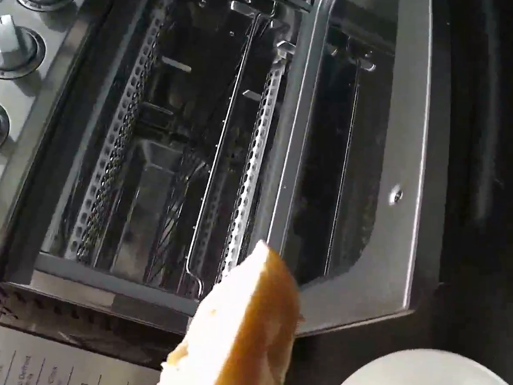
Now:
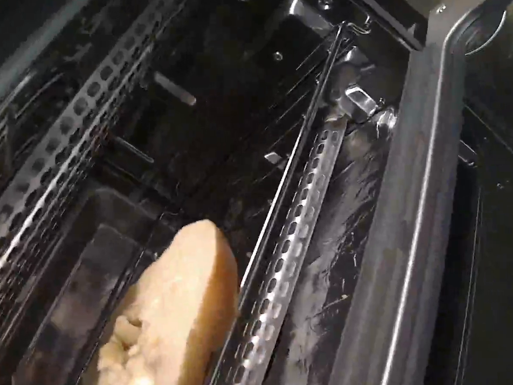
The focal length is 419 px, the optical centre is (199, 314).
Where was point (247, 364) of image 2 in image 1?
[239, 208]
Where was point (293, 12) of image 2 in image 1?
[233, 8]
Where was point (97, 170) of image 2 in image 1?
[136, 129]
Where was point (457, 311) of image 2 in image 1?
[342, 154]
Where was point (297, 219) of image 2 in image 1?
[259, 127]
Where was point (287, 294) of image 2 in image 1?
[257, 168]
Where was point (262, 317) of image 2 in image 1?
[245, 183]
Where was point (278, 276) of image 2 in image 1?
[251, 160]
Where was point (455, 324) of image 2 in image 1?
[341, 160]
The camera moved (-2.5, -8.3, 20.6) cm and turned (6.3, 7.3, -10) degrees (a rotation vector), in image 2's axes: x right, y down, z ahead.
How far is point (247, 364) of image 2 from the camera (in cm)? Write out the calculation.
Same point in image 1: (239, 208)
Lens distortion: small
Without the rotation = (239, 208) rotated by (-6.3, -7.3, 10) degrees = (199, 260)
Shift in y = 260 - 364 = -104 px
Pixels from centre = 260 - 314 = -54 px
Depth = (focal length × move down - pixels from centre × move ahead) / shift = (419 × (-8.3) - (-54) × 20.6) / (-104) = (-3477.7 - (-1112.4)) / (-104) = -2365.3 / (-104) = 22.7 cm
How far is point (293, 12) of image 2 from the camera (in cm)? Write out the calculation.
Same point in image 1: (233, 8)
Lens distortion: too large to triangulate
Estimated depth ≈ 23.4 cm
